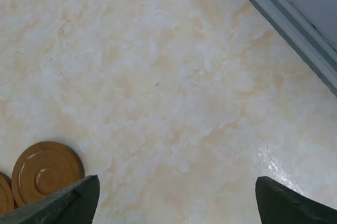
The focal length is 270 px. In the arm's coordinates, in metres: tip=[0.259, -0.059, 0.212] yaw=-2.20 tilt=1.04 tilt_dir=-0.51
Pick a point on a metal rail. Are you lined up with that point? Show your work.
Metal rail: at (326, 61)
Spot straight below the gripper: (209, 184)
Offset right in the picture ≈ 0.150 m
Offset up in the picture ≈ 0.154 m
Picture right, in the arm's axes = (cos(yaw), sin(yaw)) = (cos(-2.20), sin(-2.20)) = (-0.589, -0.808)
Picture up, in the arm's axes = (-sin(yaw), cos(yaw)) = (0.808, -0.589)
Move = offset right × picture right + offset up × picture up = 0.150 × (-0.589, -0.808) + 0.154 × (0.808, -0.589) = (0.036, -0.212) m
New position = tip + move = (0.259, -0.059) + (0.036, -0.212) = (0.295, -0.271) m
Distance to move = √(0.036² + (-0.212)²) = 0.215 m
Lined up (within 0.02 m)? 0.215 ≥ 0.02, so no
